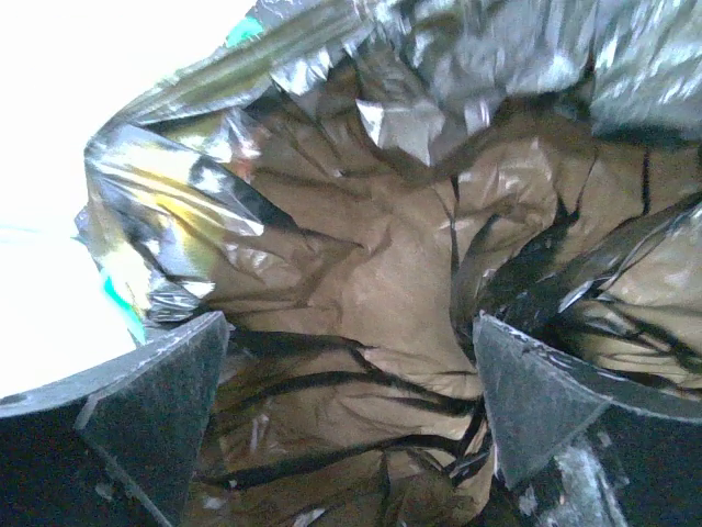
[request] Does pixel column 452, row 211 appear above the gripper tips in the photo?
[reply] Yes.
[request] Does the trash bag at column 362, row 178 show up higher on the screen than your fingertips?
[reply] Yes.
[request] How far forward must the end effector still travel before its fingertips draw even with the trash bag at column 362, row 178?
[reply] 93 mm.
